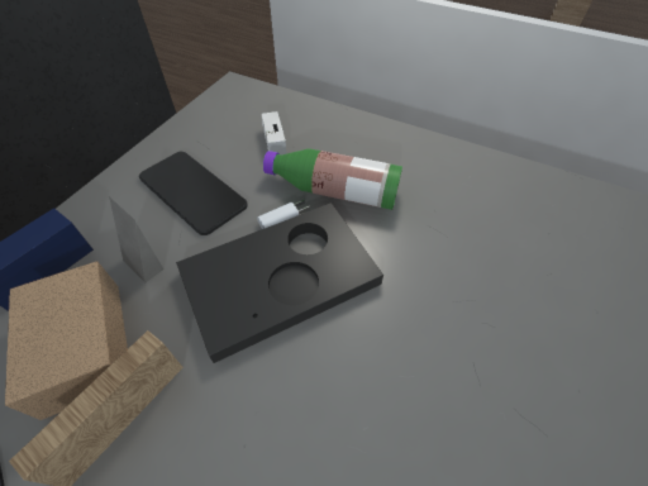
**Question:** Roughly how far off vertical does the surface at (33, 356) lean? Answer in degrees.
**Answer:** 90 deg

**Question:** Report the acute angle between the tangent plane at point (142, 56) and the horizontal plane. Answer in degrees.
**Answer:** 90 deg

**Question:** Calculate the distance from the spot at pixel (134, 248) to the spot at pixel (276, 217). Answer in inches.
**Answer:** 6 inches

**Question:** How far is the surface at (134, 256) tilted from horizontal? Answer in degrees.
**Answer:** 74 deg

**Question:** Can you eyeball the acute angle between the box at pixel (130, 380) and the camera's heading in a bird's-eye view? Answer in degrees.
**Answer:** 35 deg

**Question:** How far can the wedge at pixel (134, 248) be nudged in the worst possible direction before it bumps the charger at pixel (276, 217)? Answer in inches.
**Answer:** 5 inches

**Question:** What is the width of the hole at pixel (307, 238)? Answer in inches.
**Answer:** 2 inches

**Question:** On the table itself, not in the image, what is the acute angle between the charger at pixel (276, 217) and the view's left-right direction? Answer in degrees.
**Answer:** 32 deg

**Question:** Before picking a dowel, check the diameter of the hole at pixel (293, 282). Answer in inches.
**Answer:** 2 inches

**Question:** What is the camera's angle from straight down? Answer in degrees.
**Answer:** 37 deg

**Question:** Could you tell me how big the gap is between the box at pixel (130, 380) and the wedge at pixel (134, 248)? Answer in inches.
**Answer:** 4 inches

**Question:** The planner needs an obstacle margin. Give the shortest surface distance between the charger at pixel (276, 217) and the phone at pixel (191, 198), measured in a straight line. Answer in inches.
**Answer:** 1 inch

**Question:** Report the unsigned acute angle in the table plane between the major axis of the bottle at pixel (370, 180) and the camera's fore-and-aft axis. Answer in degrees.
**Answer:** 74 deg

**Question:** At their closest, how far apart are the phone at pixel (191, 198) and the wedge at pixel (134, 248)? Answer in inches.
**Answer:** 2 inches

